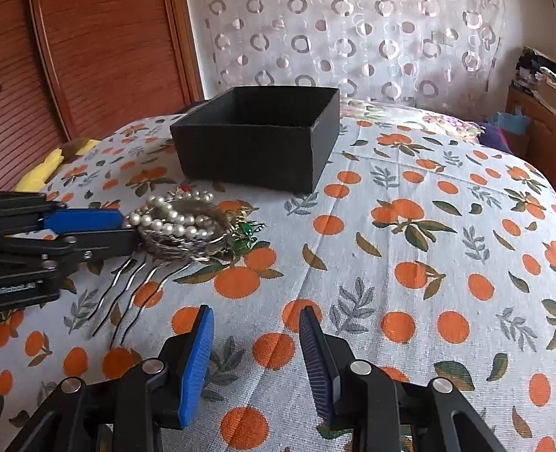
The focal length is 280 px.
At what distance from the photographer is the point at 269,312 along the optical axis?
146 millimetres

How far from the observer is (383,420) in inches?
2.06

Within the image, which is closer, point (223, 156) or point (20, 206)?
point (20, 206)

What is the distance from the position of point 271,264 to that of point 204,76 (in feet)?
8.08

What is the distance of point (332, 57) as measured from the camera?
5.804 feet

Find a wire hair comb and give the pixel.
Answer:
(138, 291)

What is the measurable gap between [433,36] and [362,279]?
211.4 cm

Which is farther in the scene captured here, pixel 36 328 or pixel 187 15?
pixel 187 15

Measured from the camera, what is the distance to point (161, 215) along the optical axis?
0.17 metres

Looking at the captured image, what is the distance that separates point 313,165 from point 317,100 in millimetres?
119

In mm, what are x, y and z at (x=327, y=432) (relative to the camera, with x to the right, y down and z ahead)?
(23, 88, 95)

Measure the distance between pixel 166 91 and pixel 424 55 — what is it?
171.2 cm

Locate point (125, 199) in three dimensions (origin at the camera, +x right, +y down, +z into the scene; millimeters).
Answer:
(-150, -29, 246)

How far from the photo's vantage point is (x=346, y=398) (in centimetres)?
6.7

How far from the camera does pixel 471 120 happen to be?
1648 millimetres

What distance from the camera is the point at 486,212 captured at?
0.19 metres

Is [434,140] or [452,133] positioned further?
[452,133]

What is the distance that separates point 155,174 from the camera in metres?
0.28

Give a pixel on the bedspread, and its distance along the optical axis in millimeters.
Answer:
(417,257), 166 millimeters
